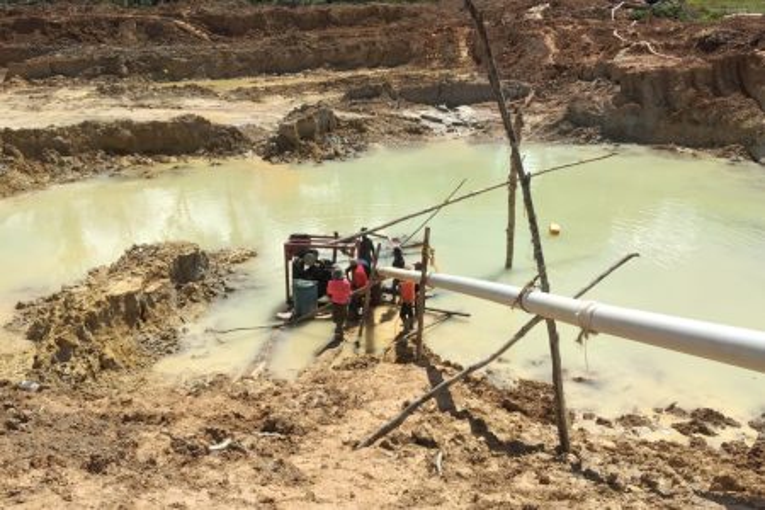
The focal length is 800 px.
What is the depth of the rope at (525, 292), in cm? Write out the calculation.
Edge pixels: (536, 274), (517, 308)
Real size ≈ 35.3 cm
Apparent size = √((536 − 517)² + (308 − 274)²) = 39 px
Distance from the camera = focal length × real size ÷ apparent size = 800 × 35.3 ÷ 39 = 724.1 cm
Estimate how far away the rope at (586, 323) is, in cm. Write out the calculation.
Edge pixels: (587, 303), (584, 342)
Real size ≈ 30.2 cm
Apparent size = √((587 − 584)² + (342 − 303)²) = 39 px
Distance from the camera = focal length × real size ÷ apparent size = 800 × 30.2 ÷ 39 = 619.5 cm
